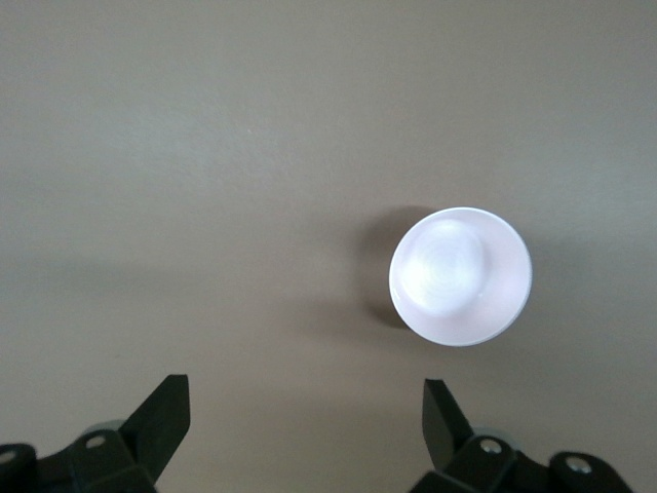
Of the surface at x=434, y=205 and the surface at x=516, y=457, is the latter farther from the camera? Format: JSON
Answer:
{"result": false}
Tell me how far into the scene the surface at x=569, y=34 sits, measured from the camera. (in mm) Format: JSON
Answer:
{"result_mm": 347}
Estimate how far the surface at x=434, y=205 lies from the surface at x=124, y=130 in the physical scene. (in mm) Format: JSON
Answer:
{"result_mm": 292}
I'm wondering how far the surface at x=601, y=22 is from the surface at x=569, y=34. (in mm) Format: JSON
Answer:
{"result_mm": 28}
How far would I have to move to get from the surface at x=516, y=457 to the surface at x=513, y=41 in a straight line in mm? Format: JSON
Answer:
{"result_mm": 361}
